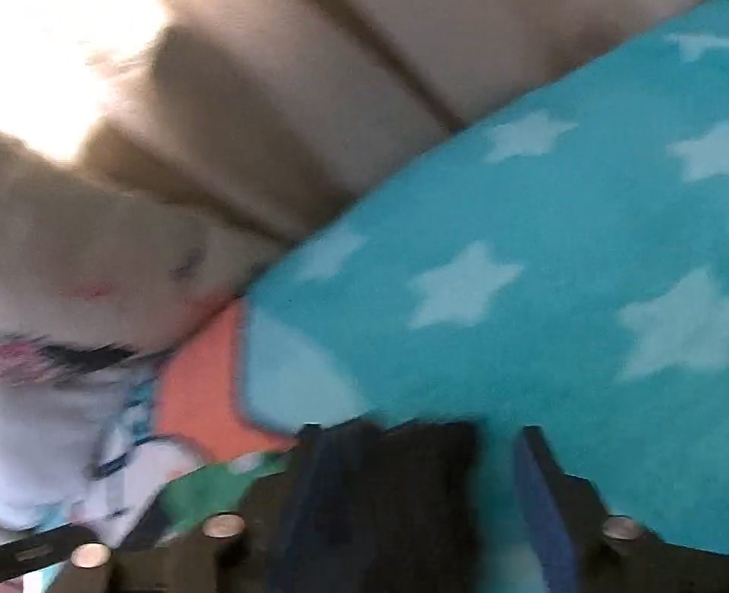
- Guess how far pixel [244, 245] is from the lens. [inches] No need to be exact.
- 15 inches.
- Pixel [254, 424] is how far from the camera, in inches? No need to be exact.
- I'd say 12 inches.
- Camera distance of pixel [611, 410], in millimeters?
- I'd estimate 162 millimeters.
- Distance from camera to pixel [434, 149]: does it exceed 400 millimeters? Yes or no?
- No
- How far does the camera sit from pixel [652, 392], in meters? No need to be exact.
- Estimated at 0.15 meters.
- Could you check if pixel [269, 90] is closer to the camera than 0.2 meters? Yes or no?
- No
